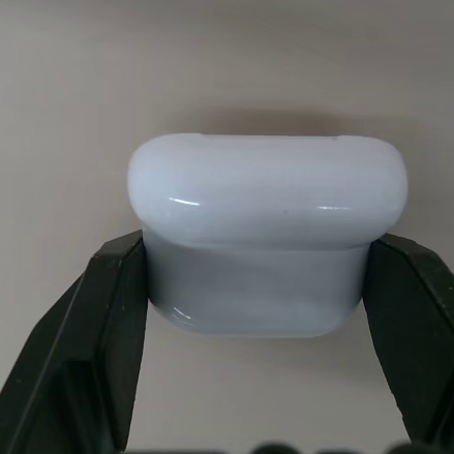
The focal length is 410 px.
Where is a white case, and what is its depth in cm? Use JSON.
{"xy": [265, 194], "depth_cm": 7.4}
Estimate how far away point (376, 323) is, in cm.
8.4
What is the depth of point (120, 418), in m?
0.069
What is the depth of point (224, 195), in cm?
7.4
